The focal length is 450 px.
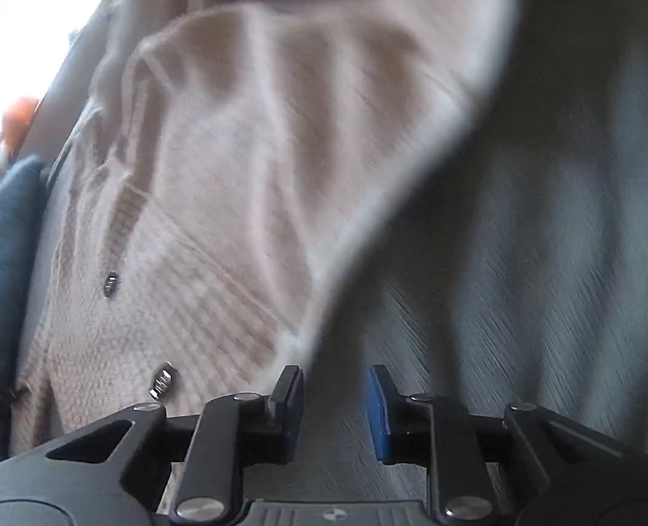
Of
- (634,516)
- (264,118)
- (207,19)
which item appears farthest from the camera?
(207,19)

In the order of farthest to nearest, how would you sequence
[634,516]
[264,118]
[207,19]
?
1. [207,19]
2. [264,118]
3. [634,516]

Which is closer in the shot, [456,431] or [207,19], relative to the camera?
[456,431]

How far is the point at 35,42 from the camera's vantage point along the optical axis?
190.1 centimetres

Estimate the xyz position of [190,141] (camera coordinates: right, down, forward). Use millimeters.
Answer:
(-115, -105, 379)

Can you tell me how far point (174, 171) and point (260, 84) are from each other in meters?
0.116

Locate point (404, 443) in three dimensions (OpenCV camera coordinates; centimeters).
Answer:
(1.6, 3.7, 8.9)

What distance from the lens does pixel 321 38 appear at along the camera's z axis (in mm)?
277

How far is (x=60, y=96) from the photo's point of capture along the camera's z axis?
5.238 ft

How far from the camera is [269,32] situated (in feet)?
1.070

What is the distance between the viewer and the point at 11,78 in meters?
1.933

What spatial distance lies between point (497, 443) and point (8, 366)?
38.32 inches

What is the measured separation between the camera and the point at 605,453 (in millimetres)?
65

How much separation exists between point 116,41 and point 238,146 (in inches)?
16.50

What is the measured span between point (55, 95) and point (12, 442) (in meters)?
1.478

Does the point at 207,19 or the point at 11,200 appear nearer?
the point at 207,19

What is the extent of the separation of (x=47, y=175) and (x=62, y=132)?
664 mm

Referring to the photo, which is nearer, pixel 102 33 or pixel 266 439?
pixel 266 439

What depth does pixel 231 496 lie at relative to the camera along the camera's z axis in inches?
2.40

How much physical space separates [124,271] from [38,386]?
293 millimetres

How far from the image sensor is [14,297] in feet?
2.792

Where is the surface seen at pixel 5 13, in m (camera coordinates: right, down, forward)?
(-1.691, -1.326, 1.753)

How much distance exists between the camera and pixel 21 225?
0.970 m
